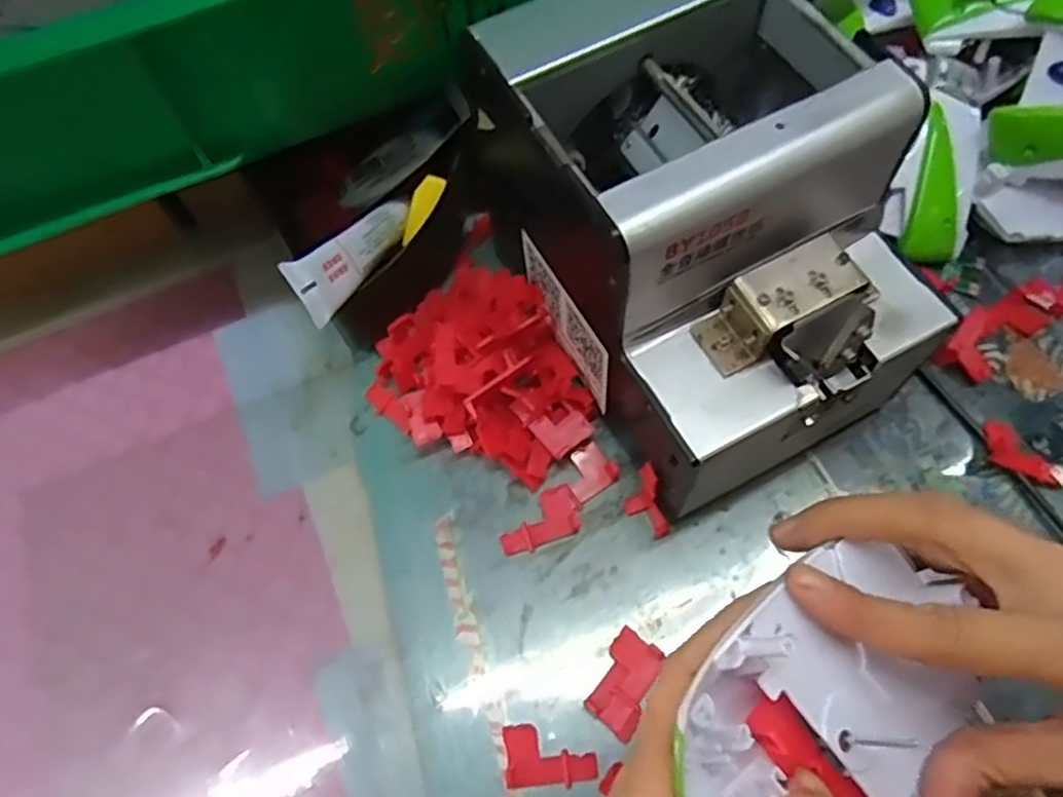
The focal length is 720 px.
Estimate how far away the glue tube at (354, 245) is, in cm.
33.7
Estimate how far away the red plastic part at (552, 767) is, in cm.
29.4
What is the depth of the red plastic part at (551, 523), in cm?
33.7
